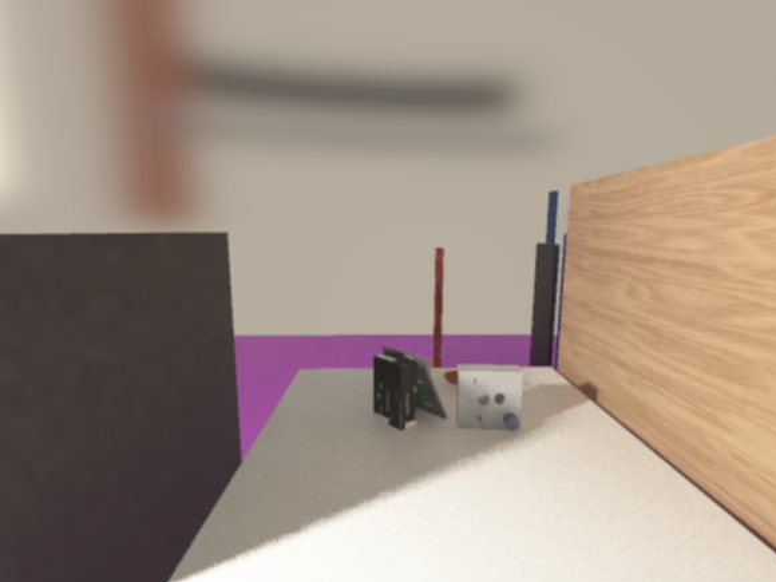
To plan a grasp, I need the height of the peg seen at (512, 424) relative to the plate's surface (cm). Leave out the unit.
3
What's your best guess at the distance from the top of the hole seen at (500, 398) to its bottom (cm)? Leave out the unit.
3
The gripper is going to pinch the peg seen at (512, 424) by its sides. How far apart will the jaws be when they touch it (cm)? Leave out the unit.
3
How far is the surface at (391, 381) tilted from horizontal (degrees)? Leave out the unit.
90
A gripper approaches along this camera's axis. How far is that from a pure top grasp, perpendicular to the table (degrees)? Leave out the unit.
83
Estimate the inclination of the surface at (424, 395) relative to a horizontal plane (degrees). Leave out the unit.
63
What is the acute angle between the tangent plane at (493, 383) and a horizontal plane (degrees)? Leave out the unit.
90
